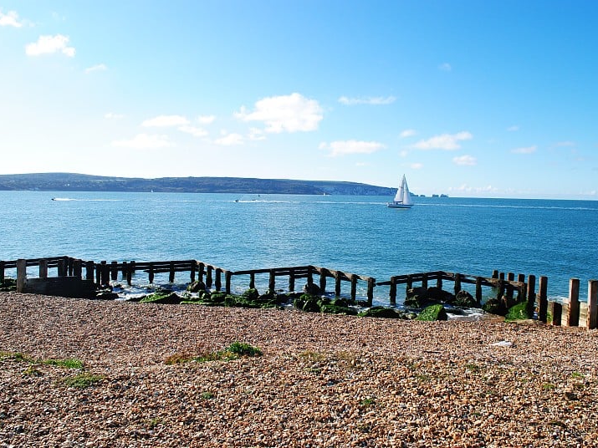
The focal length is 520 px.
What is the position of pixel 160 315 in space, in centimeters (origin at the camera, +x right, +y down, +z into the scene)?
(-494, 326, 1861)

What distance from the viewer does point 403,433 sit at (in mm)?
7767

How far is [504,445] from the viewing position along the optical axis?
745 cm

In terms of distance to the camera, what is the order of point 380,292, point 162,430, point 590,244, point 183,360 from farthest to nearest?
point 590,244
point 380,292
point 183,360
point 162,430

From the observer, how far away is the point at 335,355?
456 inches

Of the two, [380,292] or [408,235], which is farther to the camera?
[408,235]

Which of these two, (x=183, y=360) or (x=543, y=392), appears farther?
(x=183, y=360)

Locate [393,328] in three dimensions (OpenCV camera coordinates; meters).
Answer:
(3.13, 3.45, 17.24)

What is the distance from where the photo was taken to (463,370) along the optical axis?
34.5ft

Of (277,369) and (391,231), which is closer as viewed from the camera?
(277,369)

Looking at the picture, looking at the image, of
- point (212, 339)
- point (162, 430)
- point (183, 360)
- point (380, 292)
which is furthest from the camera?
point (380, 292)

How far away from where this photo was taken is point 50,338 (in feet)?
48.3

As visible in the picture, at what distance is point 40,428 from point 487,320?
60.9ft

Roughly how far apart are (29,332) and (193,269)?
16.2 m

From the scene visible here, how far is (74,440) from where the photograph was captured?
24.7 feet

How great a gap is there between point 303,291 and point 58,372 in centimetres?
2043

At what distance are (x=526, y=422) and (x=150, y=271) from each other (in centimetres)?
2593

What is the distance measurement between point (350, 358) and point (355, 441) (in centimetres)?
385

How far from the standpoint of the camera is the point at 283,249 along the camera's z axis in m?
51.3

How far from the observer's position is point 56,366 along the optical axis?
11092 mm

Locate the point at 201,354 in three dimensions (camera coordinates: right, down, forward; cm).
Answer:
(-228, 309, 1232)

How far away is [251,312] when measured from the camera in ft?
65.0

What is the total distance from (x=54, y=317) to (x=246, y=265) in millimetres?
23545
